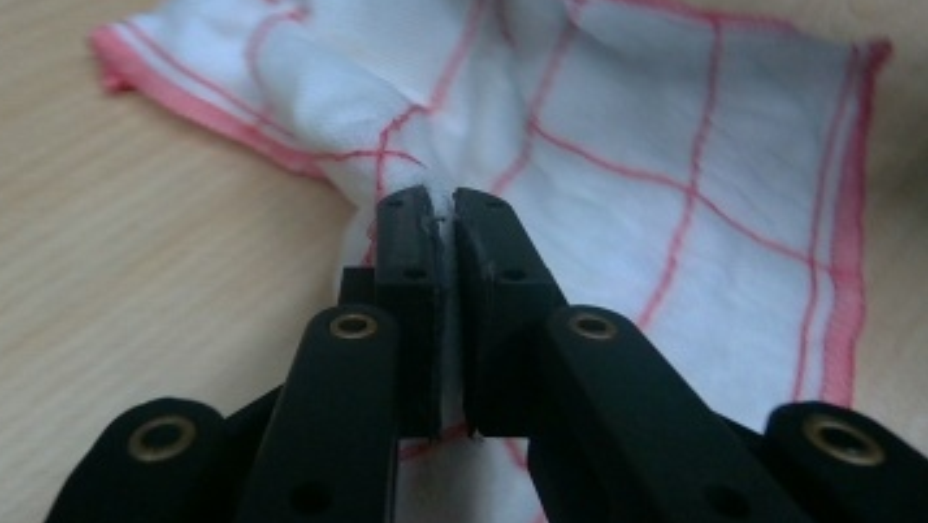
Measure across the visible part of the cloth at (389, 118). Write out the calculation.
True size ≈ 23.5 cm
Edges: (92, 38), (859, 246)
Size in the image = √((859 - 92)² + (246 - 38)²) = 795 px
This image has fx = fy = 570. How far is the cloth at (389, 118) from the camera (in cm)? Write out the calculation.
Depth = focal length · true size / size in the image = 570 · 23.5 / 795 = 16.8 cm
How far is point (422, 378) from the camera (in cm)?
7.8
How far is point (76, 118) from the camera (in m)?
0.174
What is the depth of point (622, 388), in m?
0.060
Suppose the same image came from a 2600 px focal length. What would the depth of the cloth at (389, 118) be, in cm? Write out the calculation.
Depth = focal length · true size / size in the image = 2600 · 23.5 / 795 = 76.9 cm
